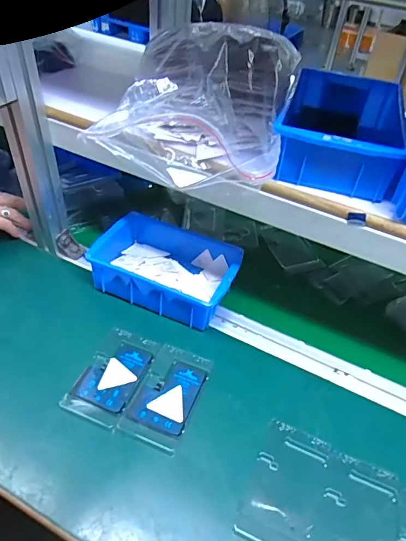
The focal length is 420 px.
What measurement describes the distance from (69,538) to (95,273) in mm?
325

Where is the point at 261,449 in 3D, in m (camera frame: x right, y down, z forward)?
(0.066, 0.201, 0.471)

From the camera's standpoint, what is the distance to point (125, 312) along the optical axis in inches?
24.40

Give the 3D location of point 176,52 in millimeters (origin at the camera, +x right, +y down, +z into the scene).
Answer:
(-30, -247, 474)

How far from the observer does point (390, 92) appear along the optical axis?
0.532 metres

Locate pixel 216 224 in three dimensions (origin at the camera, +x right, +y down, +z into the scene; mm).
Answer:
(24, -80, 730)

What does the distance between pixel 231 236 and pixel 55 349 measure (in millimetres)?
341

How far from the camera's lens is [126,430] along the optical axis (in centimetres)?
48.0

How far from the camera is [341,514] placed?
43.3 cm

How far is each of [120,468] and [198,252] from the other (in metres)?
0.337

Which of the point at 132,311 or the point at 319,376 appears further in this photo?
the point at 132,311

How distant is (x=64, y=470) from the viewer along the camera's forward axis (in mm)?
449

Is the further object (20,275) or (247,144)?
(20,275)

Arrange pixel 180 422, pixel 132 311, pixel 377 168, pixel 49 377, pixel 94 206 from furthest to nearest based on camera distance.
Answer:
pixel 94 206 → pixel 132 311 → pixel 49 377 → pixel 180 422 → pixel 377 168

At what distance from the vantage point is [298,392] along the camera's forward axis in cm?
52.6

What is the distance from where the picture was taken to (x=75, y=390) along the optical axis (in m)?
0.509

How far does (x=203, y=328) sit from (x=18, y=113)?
0.364 m

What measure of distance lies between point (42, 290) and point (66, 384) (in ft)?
0.549

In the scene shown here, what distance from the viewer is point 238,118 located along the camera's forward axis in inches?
19.29

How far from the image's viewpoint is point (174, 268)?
0.646 m

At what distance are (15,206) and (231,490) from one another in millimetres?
524

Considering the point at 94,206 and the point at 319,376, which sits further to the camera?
the point at 94,206

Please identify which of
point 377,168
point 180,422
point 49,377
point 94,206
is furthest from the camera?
point 94,206
